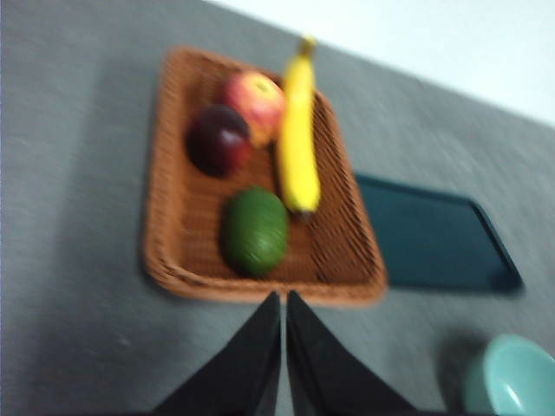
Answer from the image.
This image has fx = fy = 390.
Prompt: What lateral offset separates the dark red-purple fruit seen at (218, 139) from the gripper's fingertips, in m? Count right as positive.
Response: -0.061

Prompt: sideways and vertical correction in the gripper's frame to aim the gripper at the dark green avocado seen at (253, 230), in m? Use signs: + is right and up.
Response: [-0.025, -0.055]

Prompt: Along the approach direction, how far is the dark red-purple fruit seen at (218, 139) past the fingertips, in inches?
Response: 9.8

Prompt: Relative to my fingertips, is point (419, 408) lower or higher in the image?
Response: lower

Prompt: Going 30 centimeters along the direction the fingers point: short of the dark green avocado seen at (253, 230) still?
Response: no

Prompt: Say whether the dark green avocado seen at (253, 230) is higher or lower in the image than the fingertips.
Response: higher

